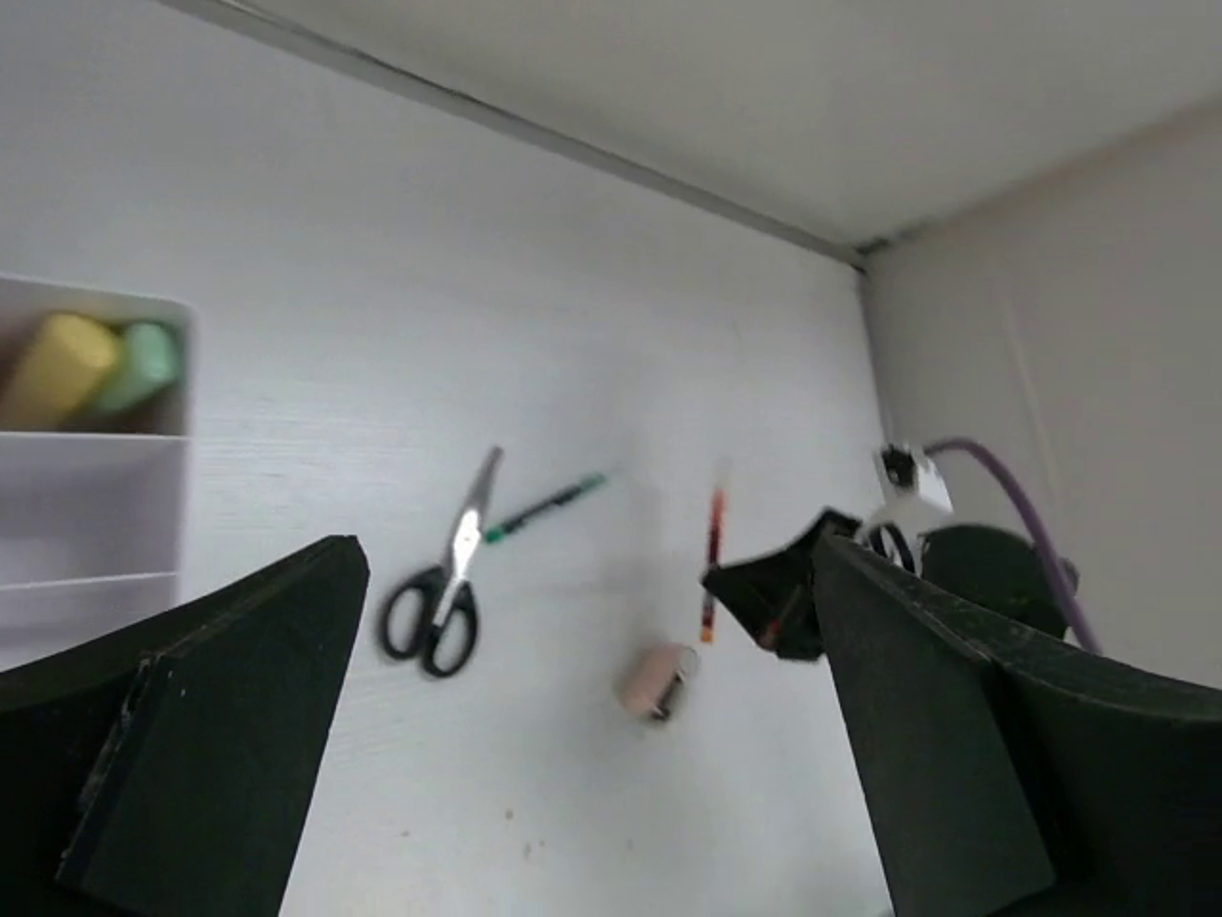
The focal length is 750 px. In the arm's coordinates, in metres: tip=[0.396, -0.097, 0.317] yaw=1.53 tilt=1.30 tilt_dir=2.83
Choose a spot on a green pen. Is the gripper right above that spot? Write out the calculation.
Green pen: pixel (592, 482)
Where the gripper would land: (180, 641)
Offset right in the image ≈ 0.261 m
Offset up in the image ≈ 0.130 m
Image right, in the arm's axes = (cos(yaw), sin(yaw)) = (cos(1.53), sin(1.53)) = (0.041, 0.999)
Image up, in the arm's axes = (-sin(yaw), cos(yaw)) = (-0.999, 0.041)
Move = offset right × image right + offset up × image up = 0.261 × (0.041, 0.999) + 0.130 × (-0.999, 0.041) = (-0.119, 0.266) m
Goal = tip + move = (0.396, -0.097) + (-0.119, 0.266) = (0.277, 0.169) m
Length of the move = √((-0.119)² + 0.266²) = 0.291 m
Lined up (within 0.02 m)? 0.291 ≥ 0.02, so no
